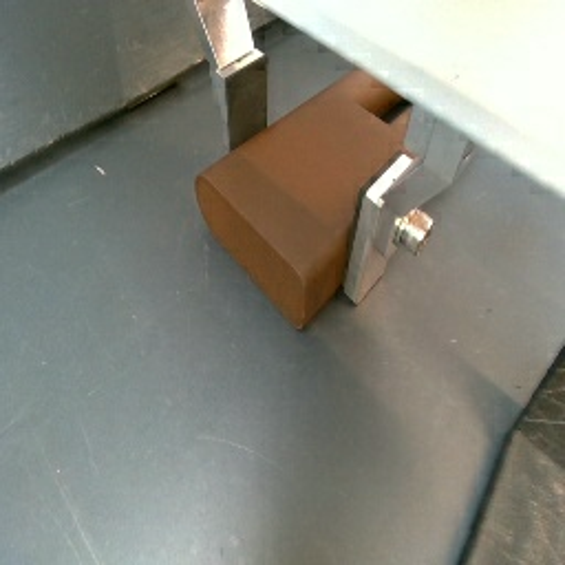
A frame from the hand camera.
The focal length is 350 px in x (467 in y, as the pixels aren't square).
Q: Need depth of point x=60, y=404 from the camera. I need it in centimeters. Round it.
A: 11cm
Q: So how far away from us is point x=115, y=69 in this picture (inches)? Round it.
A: 7in
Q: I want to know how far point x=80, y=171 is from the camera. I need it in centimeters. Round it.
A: 17cm
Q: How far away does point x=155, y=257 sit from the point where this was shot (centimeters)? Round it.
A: 14cm
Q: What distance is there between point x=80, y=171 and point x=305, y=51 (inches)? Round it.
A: 6in
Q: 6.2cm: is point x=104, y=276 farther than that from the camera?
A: Yes
